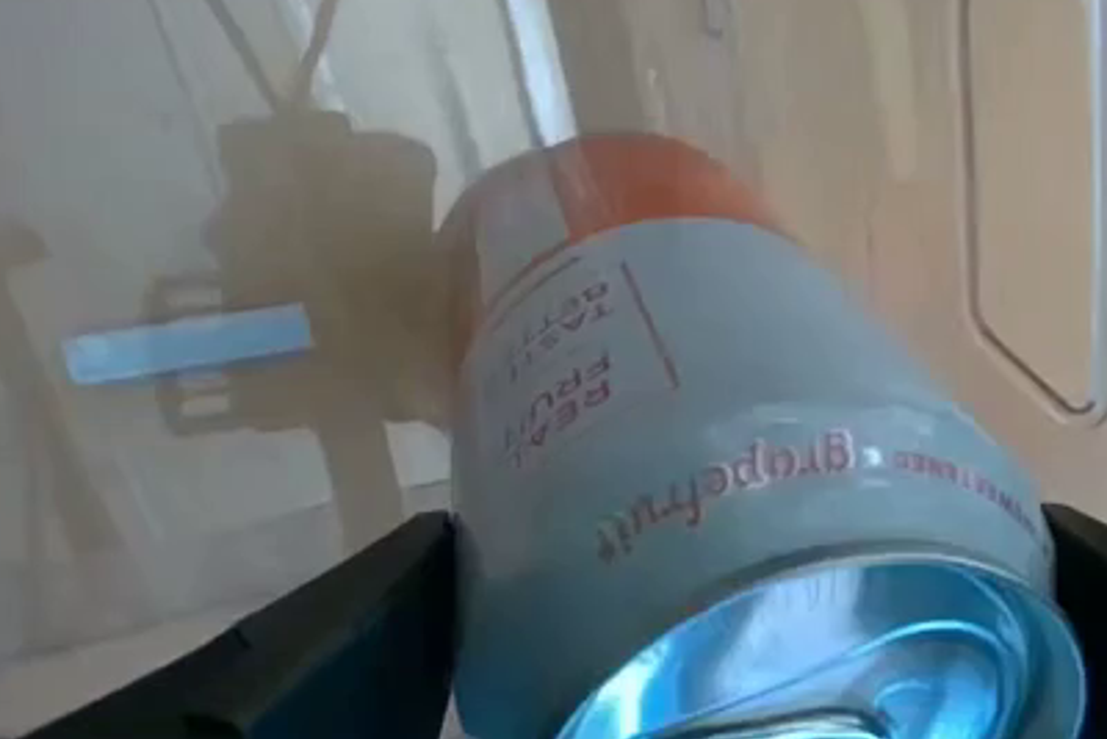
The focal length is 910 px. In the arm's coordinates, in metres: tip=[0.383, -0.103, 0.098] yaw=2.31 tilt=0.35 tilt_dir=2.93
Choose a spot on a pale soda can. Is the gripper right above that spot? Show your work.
Pale soda can: pixel (770, 671)
Spot straight below the gripper: (750, 566)
Error right in the picture ~ -0.008 m, ignoring height (the point only appears right of the landing spot because of the viewpoint)
Error up in the picture ~ -0.002 m
Picture right, in the arm's axes = (cos(yaw), sin(yaw)) = (cos(2.31), sin(2.31)) = (-0.674, 0.739)
Picture up, in the arm's axes = (-sin(yaw), cos(yaw)) = (-0.739, -0.674)
Move = error right * picture right + error up * picture up = -0.008 * (-0.674, 0.739) + (-0.002) * (-0.739, -0.674) = (0.007, -0.005) m
New position = tip + move = (0.383, -0.103) + (0.007, -0.005) = (0.390, -0.108) m
Distance to move = sqrt(0.007**2 + (-0.005)**2) = 0.009 m
Lined up (within 0.02 m)? 0.009 < 0.02, so yes
